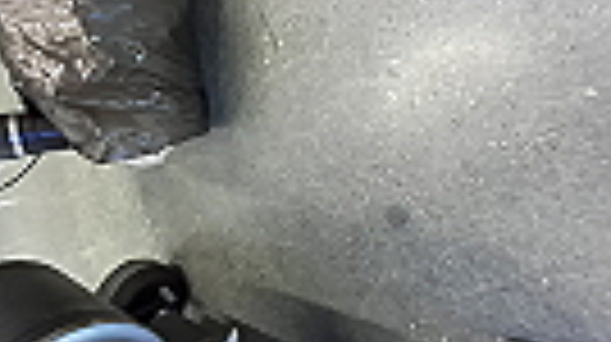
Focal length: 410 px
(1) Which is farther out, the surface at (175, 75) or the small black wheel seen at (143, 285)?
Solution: My answer is the small black wheel seen at (143, 285).
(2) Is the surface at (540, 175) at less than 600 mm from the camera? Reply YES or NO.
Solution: YES.
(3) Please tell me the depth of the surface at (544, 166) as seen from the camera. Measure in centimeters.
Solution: About 28.8 cm.
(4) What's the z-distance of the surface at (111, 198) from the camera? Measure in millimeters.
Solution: I'd say 801 mm.
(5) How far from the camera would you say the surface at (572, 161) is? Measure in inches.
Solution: Estimated at 10.9 in.
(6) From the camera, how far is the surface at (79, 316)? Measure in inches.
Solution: That's 11.5 in.
